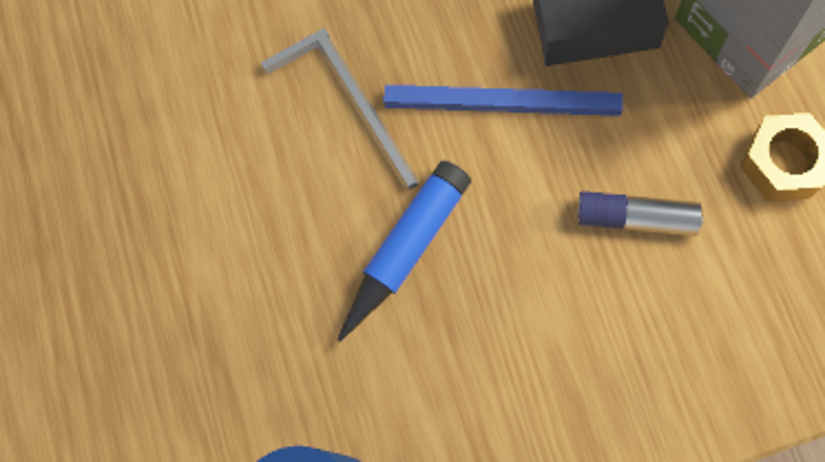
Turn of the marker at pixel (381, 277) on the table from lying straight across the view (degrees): 56
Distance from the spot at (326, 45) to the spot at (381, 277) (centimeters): 11.2
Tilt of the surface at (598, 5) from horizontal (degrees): 0
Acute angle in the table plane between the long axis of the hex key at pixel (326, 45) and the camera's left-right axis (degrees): 60
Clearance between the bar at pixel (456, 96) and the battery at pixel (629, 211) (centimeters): 3.7
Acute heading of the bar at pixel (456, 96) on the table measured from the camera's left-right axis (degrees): 4
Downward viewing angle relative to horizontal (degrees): 74
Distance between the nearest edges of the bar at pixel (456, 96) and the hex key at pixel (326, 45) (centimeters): 0.5
